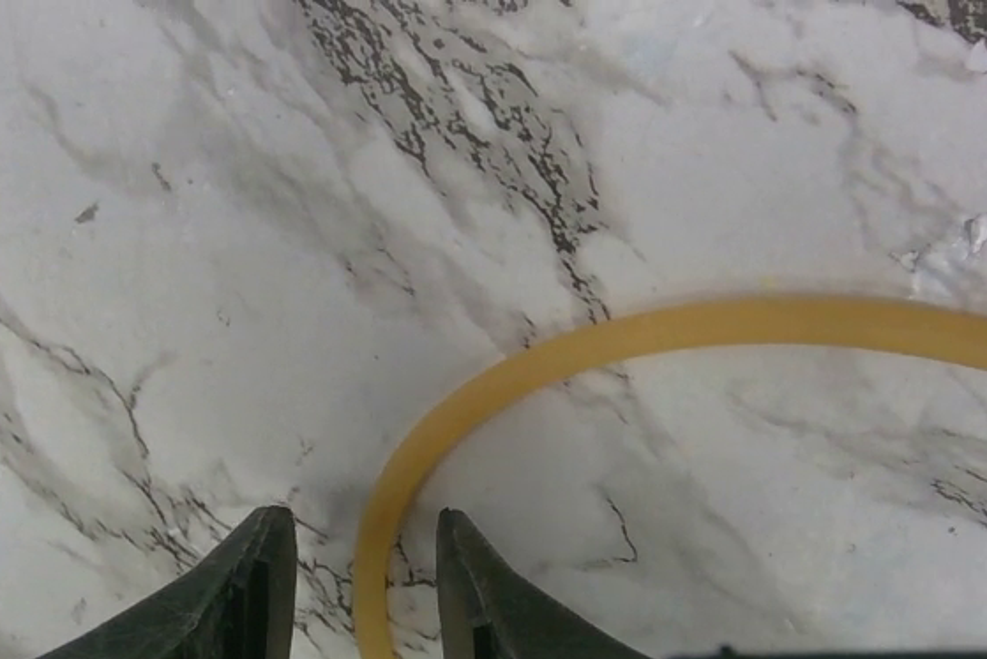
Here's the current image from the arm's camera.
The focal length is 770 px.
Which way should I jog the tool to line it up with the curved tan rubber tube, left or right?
right

